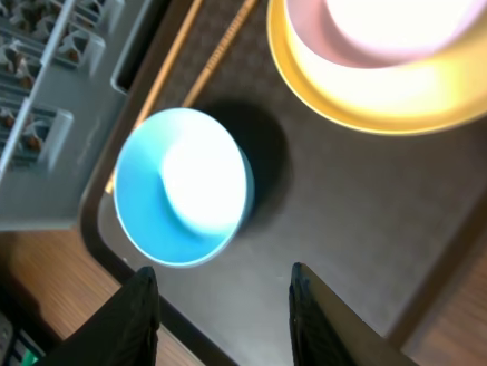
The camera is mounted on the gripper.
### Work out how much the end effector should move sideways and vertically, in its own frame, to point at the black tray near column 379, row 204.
It's 114 millimetres right and 61 millimetres down.

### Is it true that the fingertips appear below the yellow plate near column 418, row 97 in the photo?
Yes.

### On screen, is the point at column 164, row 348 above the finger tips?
No.

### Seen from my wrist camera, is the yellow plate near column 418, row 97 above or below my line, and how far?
11 millimetres up relative to the gripper axis.

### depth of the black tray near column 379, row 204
Estimated at 254 millimetres.

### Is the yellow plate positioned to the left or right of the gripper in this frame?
Right, that's it.

